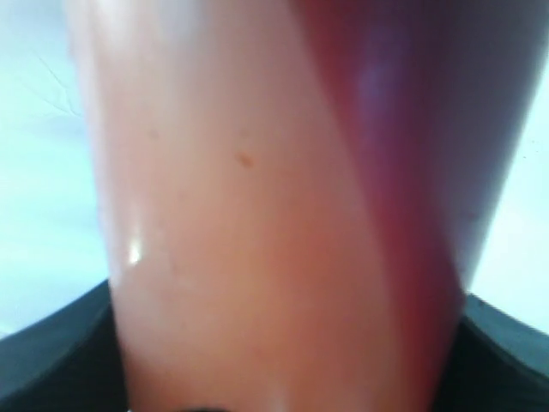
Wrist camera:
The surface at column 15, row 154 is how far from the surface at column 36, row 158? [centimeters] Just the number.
2.8
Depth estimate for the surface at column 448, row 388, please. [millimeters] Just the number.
90
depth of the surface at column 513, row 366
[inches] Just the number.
2.8
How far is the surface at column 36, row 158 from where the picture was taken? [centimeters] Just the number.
66.5
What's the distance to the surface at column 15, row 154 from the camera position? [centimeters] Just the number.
65.3
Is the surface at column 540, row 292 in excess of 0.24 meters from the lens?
yes
